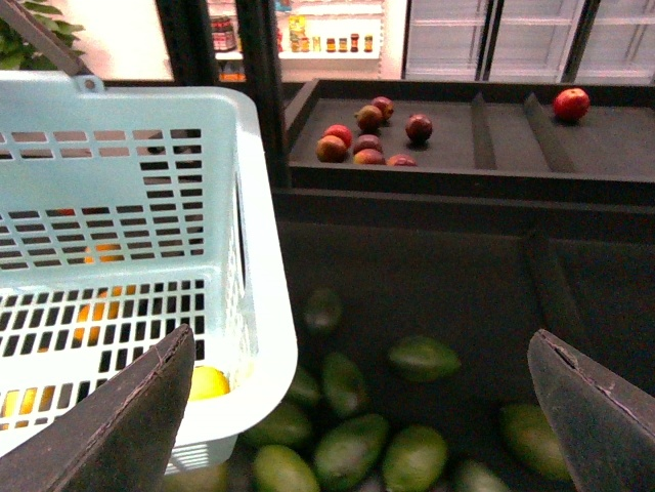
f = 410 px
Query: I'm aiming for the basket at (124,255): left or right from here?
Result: left
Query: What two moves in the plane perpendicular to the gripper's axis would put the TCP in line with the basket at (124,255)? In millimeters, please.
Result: left by 222 millimeters, down by 148 millimeters
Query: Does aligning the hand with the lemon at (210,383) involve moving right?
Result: no
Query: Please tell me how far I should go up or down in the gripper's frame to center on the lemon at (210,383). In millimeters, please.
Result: down by 203 millimeters
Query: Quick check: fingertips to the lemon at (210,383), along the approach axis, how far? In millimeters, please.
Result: 168 millimeters
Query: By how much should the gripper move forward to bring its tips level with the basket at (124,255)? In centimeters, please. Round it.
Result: 29 centimeters
